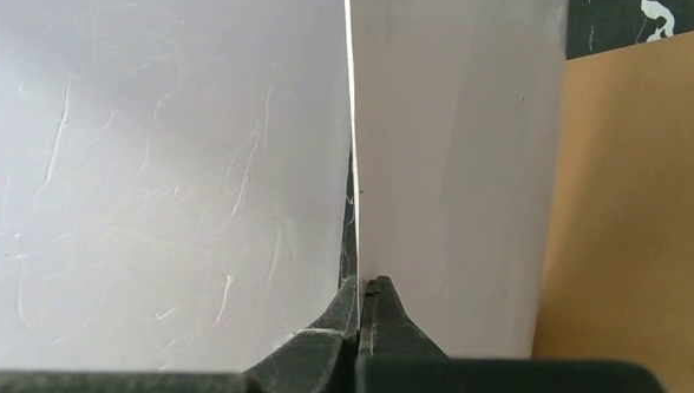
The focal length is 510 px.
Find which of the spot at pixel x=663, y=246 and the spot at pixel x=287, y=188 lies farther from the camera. The spot at pixel x=287, y=188.
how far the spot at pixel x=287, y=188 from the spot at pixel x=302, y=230 It comes to 5.8 cm.
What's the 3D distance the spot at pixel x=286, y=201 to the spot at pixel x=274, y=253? Best guess: 6.7 cm.
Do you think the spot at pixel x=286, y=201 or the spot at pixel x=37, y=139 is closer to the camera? The spot at pixel x=37, y=139, I think.
